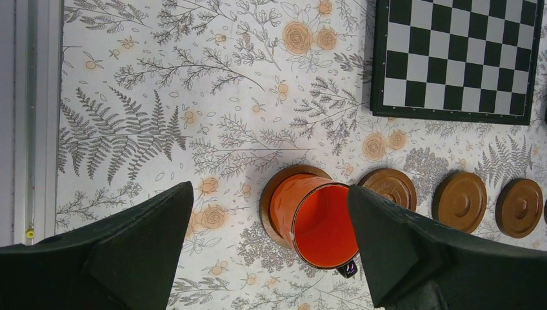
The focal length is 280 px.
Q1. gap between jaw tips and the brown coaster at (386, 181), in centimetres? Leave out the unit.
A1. 29.3

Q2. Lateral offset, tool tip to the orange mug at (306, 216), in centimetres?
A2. 4.3 to the right

